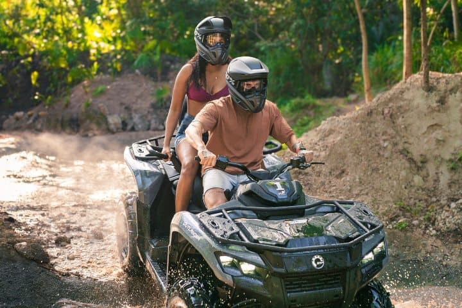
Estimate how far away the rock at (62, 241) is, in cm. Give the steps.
Opposite edges: (54, 241), (70, 241)
Actual span ≈ 17.0 cm
Apparent span = 70 - 54 = 16 px
Focal length ≈ 620 px
Distance from the camera = focal length · actual span / apparent span = 620 · 17.0 / 16 = 658.8 cm
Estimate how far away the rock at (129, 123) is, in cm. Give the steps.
Opposite edges: (128, 115), (128, 131)
Actual span ≈ 34.9 cm
Apparent span = 131 - 115 = 16 px
Distance from the camera = focal length · actual span / apparent span = 620 · 34.9 / 16 = 1352.4 cm
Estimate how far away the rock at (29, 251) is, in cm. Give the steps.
Opposite edges: (14, 245), (49, 260)
Actual span ≈ 36.7 cm
Apparent span = √((49 - 14)² + (260 - 245)²) = 38 px
Distance from the camera = focal length · actual span / apparent span = 620 · 36.7 / 38 = 598.8 cm
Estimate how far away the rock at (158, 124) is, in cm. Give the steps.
Opposite edges: (150, 123), (164, 123)
Actual span ≈ 31.1 cm
Apparent span = 164 - 150 = 14 px
Distance from the camera = focal length · actual span / apparent span = 620 · 31.1 / 14 = 1377.3 cm
